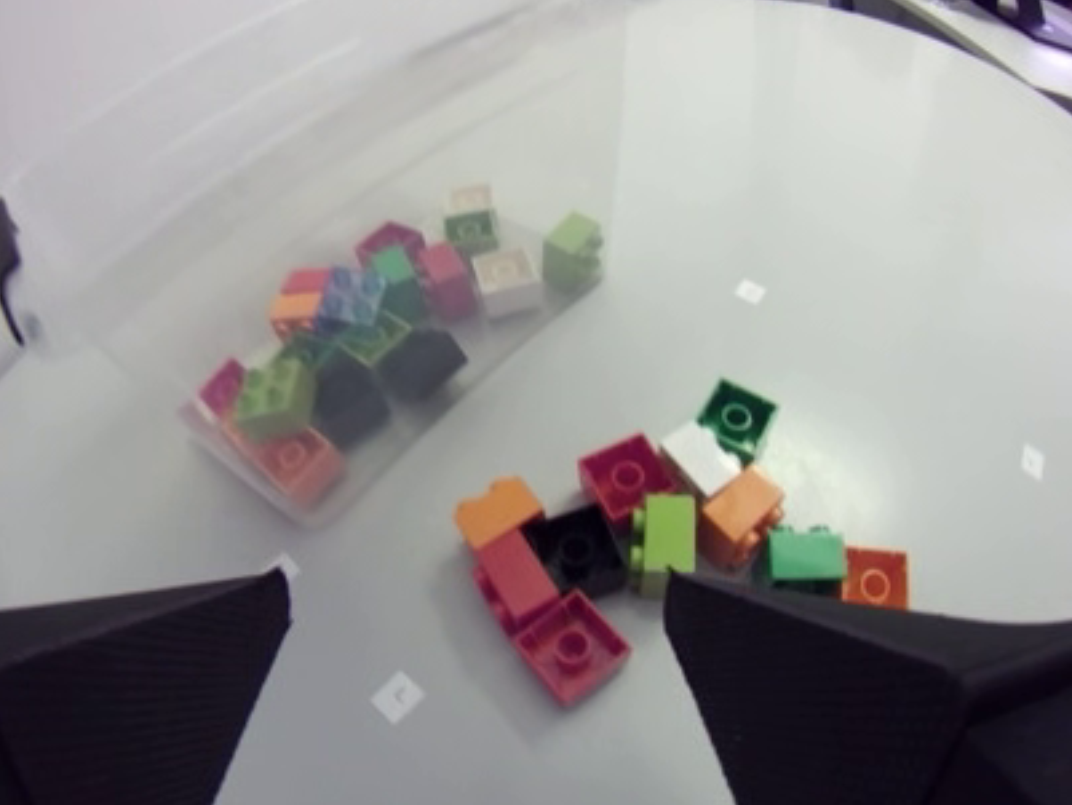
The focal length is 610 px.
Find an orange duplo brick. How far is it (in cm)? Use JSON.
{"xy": [490, 514], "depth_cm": 23.4}
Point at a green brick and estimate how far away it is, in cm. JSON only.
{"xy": [664, 520], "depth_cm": 21.8}
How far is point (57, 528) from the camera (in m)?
0.312
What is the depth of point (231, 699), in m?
0.079
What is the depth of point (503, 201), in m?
0.237
